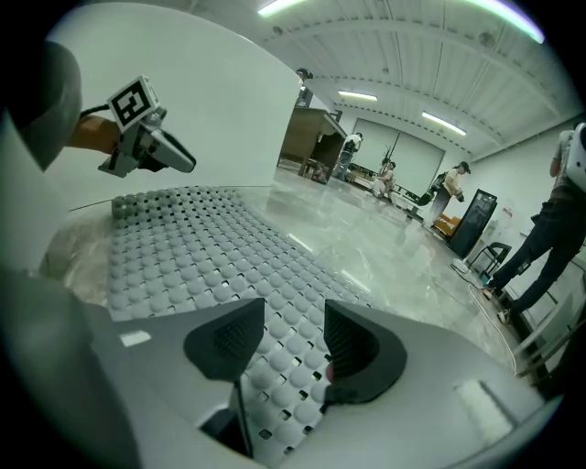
Between the spot at (334, 205) and the spot at (233, 125), the lens is nearest to the spot at (233, 125).
Between the spot at (227, 198) and the spot at (329, 203), the lens is nearest to the spot at (227, 198).
Between the spot at (198, 117) and the spot at (298, 158), the lens is nearest to the spot at (198, 117).
As far as I can tell, the spot at (233, 136) is 41.6 cm from the camera.
